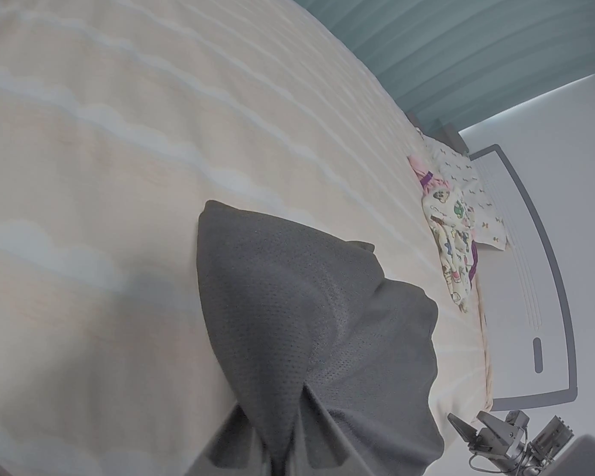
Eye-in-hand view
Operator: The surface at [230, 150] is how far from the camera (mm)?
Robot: about 142 mm
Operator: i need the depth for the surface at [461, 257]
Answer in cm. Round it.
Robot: about 51 cm
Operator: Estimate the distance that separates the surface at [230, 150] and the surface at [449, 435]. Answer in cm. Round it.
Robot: about 58 cm
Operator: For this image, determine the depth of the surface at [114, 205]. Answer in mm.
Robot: about 81 mm
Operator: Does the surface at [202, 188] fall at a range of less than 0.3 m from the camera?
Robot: yes
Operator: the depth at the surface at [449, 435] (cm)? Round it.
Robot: about 29 cm
